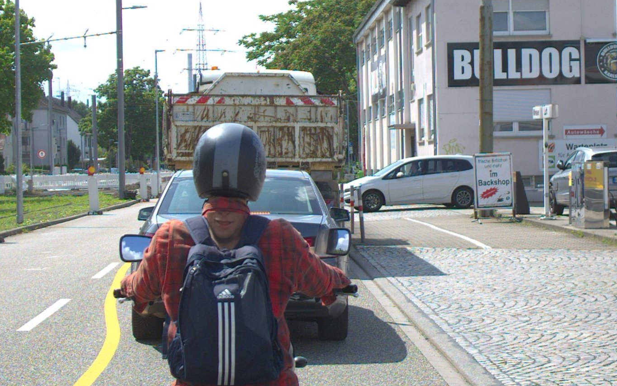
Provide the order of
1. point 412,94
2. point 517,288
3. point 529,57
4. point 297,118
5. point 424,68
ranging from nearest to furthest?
point 517,288, point 297,118, point 529,57, point 424,68, point 412,94

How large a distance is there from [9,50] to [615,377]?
68665 millimetres

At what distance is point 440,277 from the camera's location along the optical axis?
65.3 ft

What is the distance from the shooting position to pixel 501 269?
69.0 feet

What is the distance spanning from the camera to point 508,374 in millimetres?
11171

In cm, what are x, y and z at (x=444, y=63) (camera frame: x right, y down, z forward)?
(452, -427, 5164)

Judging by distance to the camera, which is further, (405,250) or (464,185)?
(464,185)

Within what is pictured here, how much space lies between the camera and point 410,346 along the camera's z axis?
1306 cm

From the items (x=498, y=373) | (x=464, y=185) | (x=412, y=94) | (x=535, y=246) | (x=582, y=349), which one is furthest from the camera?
(x=412, y=94)

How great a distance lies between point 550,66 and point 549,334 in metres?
37.0

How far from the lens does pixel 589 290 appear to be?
1725 centimetres

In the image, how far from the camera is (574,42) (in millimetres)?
49706

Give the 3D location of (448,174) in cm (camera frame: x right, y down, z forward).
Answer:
(418, -55, 4651)

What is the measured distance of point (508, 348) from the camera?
41.5 ft

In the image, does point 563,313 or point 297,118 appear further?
point 297,118

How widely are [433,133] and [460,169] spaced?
371 inches

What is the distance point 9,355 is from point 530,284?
7810mm

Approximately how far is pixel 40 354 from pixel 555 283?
25.4ft

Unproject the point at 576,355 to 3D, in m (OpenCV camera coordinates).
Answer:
(2.04, 1.23, 11.88)

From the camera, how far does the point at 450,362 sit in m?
12.1

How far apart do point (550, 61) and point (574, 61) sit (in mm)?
761

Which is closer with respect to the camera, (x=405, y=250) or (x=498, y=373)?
(x=498, y=373)

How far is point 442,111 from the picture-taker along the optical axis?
52761 millimetres
